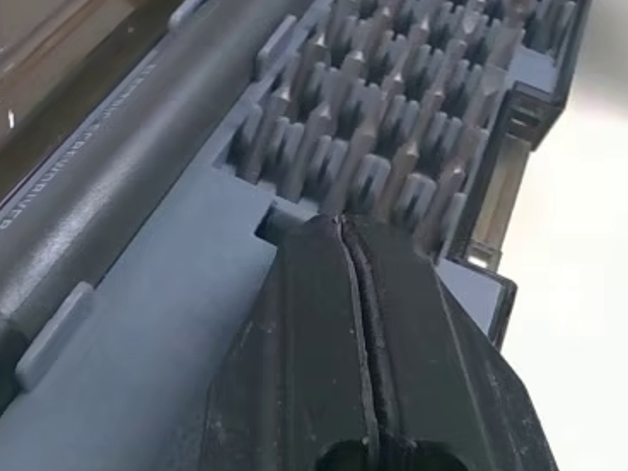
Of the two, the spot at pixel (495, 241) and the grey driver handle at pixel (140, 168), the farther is the spot at pixel (495, 241).
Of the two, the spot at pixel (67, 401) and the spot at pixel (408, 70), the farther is the spot at pixel (408, 70).
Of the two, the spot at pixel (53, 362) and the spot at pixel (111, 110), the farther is the spot at pixel (111, 110).
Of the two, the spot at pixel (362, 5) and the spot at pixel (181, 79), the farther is the spot at pixel (362, 5).
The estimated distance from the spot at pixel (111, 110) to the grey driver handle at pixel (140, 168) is 2.1cm.
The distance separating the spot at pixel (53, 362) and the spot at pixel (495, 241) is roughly 9.4cm.
